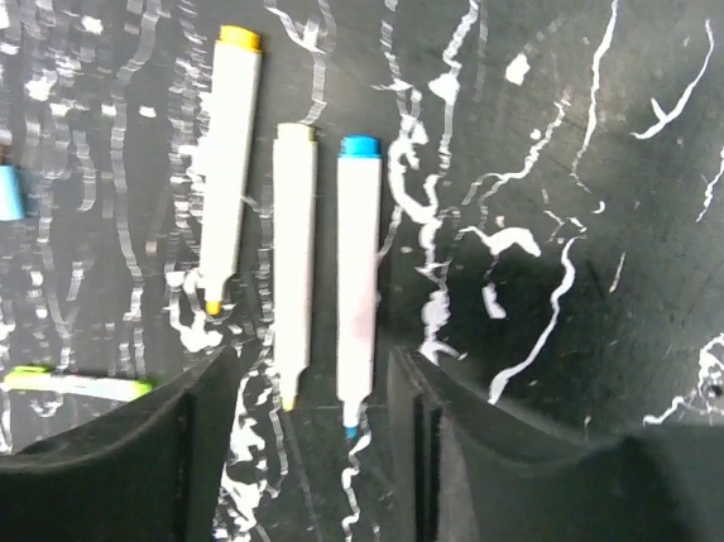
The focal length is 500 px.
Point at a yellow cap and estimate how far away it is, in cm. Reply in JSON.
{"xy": [233, 36], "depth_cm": 17.2}
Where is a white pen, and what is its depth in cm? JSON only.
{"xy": [359, 158], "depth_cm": 15.9}
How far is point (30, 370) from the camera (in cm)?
32.4
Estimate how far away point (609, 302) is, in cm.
14.0
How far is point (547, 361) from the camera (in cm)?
15.3
